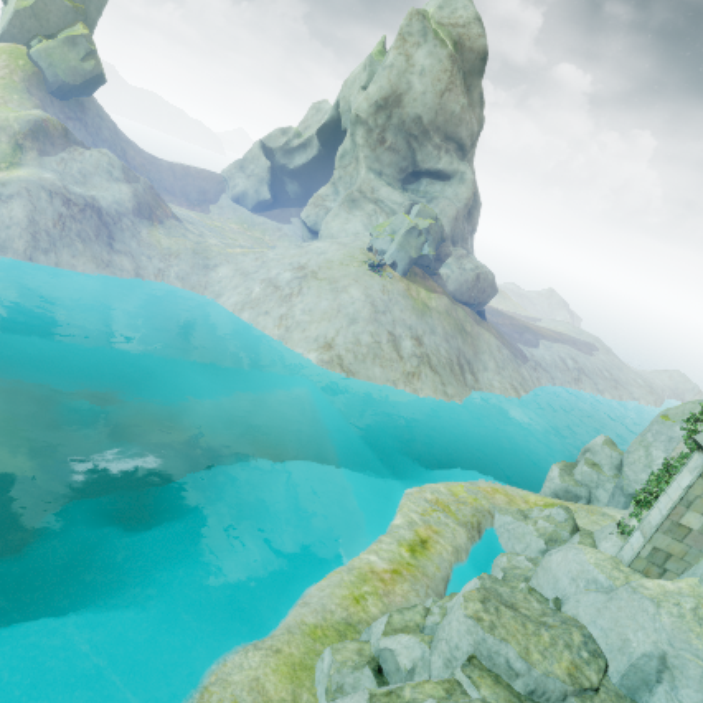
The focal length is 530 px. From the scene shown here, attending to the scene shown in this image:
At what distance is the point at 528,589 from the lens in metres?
13.9

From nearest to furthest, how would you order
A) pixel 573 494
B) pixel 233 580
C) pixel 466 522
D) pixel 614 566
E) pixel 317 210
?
pixel 614 566 → pixel 233 580 → pixel 466 522 → pixel 573 494 → pixel 317 210

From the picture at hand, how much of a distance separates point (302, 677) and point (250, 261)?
3597 centimetres

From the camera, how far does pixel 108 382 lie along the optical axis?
3125 centimetres

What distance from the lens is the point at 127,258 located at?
130 ft

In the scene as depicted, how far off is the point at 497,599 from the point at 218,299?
3406 cm

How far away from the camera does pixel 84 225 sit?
37.6 meters

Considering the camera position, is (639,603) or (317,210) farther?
(317,210)

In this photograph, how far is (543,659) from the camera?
10808 millimetres

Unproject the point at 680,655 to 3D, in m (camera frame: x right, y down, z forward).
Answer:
(6.49, 6.12, 10.96)

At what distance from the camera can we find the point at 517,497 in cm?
2824

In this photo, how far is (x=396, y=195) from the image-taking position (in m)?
51.3

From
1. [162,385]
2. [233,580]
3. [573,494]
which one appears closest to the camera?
[233,580]

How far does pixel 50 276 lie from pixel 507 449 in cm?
3515

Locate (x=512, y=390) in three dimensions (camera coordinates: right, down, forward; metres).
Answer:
(14.15, 3.71, 49.56)

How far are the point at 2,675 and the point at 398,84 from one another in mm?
53191

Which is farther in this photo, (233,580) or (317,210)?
(317,210)

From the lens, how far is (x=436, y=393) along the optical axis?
1581 inches

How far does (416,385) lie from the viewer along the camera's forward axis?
130ft

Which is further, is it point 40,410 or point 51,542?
point 40,410

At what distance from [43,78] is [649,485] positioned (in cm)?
6169

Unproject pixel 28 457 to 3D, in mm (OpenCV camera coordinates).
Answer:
(-16595, 5468, 24948)

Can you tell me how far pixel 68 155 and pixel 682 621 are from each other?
47.8m
